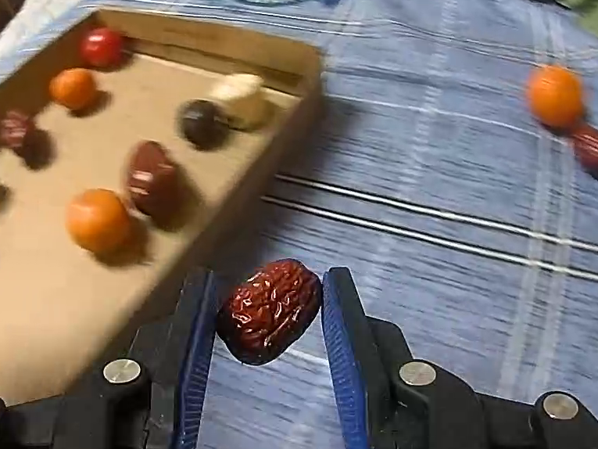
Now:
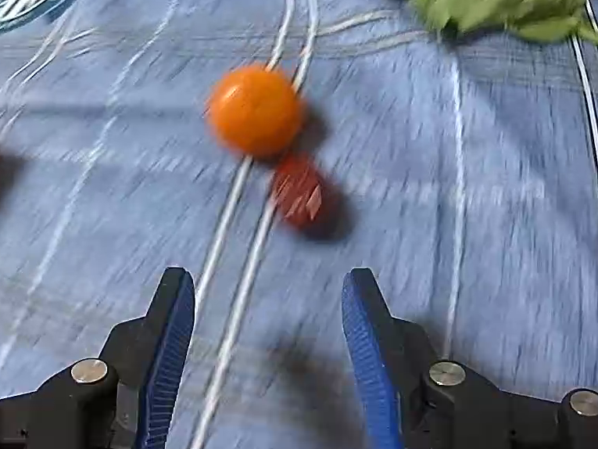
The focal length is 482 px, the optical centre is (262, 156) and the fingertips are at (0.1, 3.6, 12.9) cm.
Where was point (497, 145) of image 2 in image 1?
out of view
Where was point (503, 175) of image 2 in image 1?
out of view
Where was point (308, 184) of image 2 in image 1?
out of view
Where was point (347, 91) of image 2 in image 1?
[593, 96]
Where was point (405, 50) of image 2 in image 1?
out of view
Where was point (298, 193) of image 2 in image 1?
[596, 149]
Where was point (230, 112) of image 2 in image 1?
[542, 95]
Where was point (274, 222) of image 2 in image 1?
[577, 167]
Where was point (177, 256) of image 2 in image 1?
[520, 182]
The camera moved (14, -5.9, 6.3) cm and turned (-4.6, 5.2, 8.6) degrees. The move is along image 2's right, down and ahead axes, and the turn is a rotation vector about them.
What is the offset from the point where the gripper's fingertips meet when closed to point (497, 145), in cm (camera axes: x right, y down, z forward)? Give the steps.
Same point in image 1: out of view, so can't triangulate
Depth ≈ 15.4 cm
Right of the camera ≈ 8.2 cm
Down from the camera ≈ -0.4 cm
From the fingertips = (right, down, depth) - fingertips = (8.2, -0.4, 15.4) - (0.1, 3.6, 12.9) = (8.1, -4.0, 2.5) cm
Would closing now pinch that exact spot? no
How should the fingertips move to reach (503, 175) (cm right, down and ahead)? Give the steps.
Same point in image 1: out of view, so can't triangulate
Depth ≈ 15.0 cm
Right of the camera ≈ 8.2 cm
Down from the camera ≈ 0.7 cm
From the fingertips = (right, down, depth) - fingertips = (8.2, 0.7, 15.0) - (0.1, 3.6, 12.9) = (8.1, -2.9, 2.1) cm
Would closing now pinch that exact spot? no
